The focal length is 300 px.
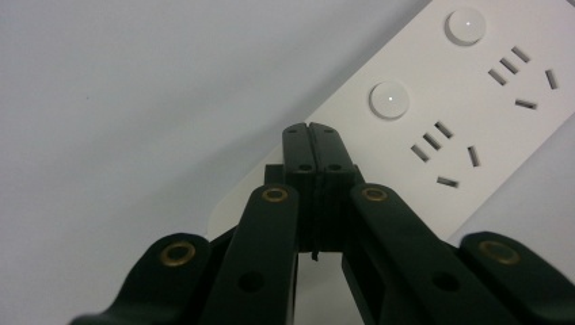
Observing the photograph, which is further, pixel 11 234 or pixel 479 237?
pixel 11 234

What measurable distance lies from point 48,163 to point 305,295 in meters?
0.145

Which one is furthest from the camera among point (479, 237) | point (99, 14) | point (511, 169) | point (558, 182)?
point (99, 14)

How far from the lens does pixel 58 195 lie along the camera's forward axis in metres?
0.146

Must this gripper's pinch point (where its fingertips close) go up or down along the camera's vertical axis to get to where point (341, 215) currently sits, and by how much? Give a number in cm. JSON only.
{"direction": "down", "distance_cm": 2.0}

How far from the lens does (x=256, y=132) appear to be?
5.73 inches

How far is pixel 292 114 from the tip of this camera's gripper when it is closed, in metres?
0.043

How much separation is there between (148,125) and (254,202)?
0.103 metres

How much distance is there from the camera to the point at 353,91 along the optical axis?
11.5 cm

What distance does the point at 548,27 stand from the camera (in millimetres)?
114

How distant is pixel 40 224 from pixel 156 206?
60 millimetres

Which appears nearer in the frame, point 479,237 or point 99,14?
point 479,237

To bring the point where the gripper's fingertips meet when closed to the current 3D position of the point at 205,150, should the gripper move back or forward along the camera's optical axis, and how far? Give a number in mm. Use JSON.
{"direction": "forward", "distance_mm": 38}

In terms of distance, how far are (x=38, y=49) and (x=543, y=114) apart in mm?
241

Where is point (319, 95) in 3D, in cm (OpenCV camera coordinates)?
(1.6, -3.3, 14.6)

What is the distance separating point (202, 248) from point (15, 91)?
6.66 inches

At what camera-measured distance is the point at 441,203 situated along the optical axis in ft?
0.350

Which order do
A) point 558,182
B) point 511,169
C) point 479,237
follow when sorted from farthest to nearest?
point 558,182, point 511,169, point 479,237

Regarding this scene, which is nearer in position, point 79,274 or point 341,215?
point 341,215

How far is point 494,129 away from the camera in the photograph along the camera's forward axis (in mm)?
110

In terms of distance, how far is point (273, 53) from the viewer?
151 millimetres

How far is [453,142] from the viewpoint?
110mm

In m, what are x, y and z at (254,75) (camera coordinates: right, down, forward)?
(-0.017, -0.045, 0.150)

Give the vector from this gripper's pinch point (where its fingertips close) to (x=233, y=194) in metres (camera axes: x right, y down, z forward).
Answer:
(-0.024, 0.016, 0.000)

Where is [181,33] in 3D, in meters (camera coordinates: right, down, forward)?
(-0.057, -0.069, 0.156)

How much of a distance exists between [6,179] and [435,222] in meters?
0.202

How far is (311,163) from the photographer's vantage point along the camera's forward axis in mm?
83
